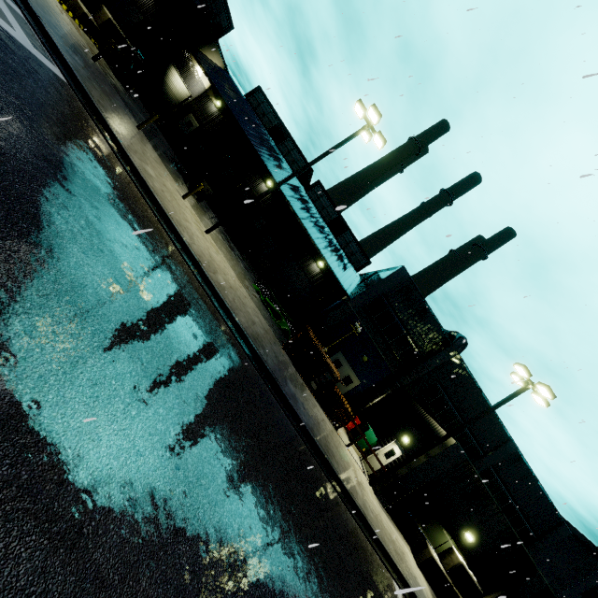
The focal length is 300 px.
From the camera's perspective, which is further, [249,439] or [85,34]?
[85,34]

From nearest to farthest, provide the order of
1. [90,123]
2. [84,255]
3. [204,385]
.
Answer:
[84,255]
[204,385]
[90,123]

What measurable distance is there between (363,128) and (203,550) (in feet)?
54.2

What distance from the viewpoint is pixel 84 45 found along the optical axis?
15000mm

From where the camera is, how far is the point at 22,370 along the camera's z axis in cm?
305

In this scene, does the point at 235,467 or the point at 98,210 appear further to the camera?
the point at 98,210

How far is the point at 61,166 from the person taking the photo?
20.4 ft

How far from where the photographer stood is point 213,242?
15555 mm

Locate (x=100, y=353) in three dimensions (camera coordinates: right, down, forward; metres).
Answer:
(-2.76, 0.76, 4.16)

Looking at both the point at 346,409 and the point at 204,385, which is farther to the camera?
the point at 346,409

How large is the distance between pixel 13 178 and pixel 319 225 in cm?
2465

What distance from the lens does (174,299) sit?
7.51 m

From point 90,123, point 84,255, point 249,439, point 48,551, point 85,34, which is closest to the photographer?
point 48,551

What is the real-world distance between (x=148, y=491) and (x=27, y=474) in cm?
137

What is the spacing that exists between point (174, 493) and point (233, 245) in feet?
69.2

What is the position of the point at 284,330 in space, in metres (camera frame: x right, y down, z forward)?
(-0.97, 2.10, 20.02)

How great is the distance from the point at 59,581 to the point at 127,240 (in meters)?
6.29

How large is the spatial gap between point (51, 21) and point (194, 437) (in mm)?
16835

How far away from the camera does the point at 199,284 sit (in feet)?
33.2

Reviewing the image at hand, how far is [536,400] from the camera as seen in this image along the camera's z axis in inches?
611

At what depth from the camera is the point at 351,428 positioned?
2030 cm

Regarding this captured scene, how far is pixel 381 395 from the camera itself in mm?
22156

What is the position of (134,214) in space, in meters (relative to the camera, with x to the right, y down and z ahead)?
(-4.64, -2.38, 8.41)
